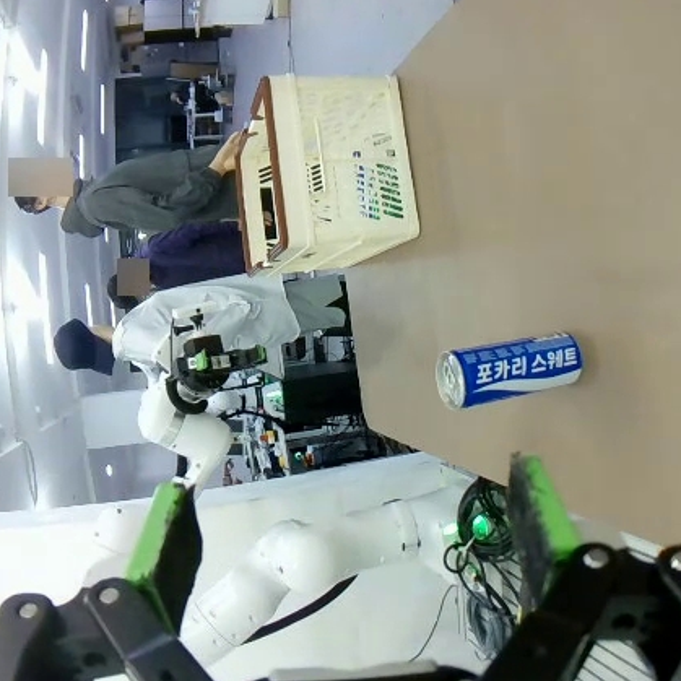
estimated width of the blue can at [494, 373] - 48 millimetres
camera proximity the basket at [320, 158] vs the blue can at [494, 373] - the blue can
